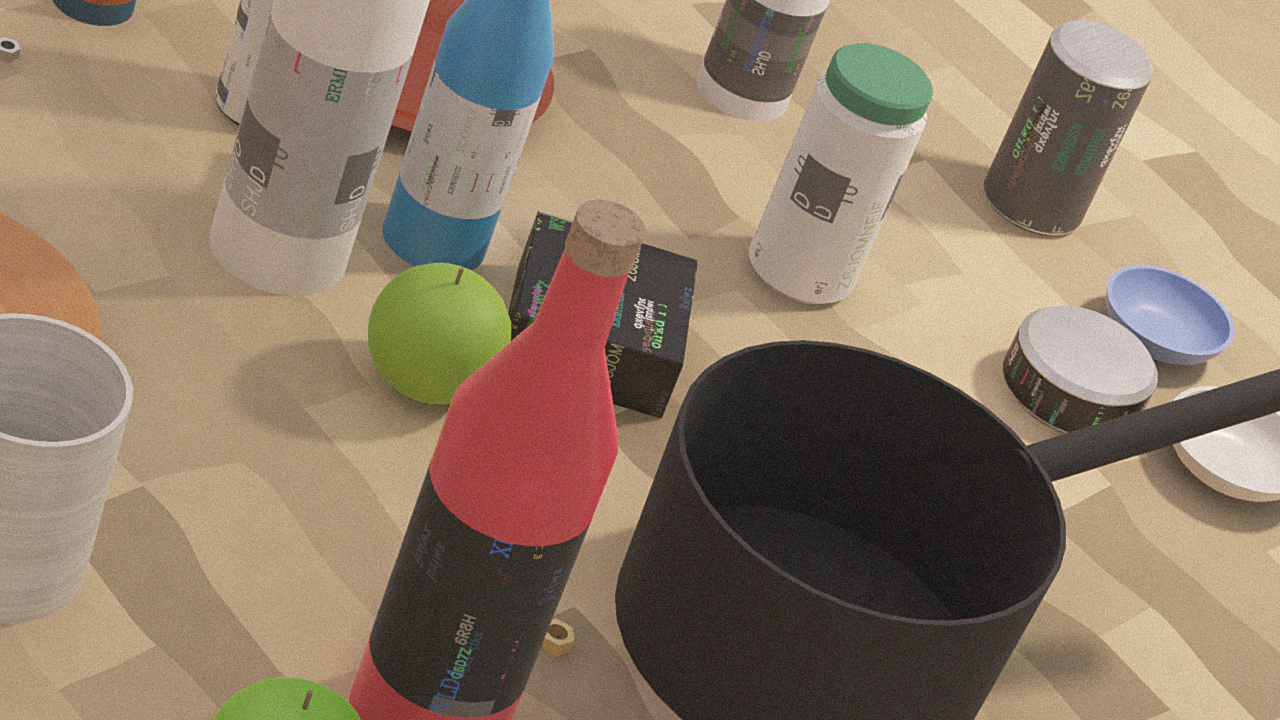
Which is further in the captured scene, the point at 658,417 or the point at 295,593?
the point at 658,417

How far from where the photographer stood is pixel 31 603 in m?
1.47

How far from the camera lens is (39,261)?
165.5 centimetres

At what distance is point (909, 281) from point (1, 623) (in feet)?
2.12

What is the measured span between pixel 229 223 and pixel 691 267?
258 mm

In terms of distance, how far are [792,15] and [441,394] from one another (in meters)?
0.41

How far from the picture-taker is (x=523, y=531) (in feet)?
4.55

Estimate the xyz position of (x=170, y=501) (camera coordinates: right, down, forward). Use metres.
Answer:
(-0.229, 0.069, 1.568)

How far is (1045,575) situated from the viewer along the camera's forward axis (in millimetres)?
1566

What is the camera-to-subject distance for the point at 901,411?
1652 mm

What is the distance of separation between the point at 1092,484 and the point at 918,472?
0.18 m

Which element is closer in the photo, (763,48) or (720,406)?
(720,406)

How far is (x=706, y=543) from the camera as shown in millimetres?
1509

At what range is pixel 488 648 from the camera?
143.0 cm

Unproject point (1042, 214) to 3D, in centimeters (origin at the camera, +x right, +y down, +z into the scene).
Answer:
(24.7, -8.9, 196.7)

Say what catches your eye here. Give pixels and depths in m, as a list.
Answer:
- can (1067, 127): 1.928 m

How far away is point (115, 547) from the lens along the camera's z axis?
1.53m

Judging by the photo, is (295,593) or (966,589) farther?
(966,589)
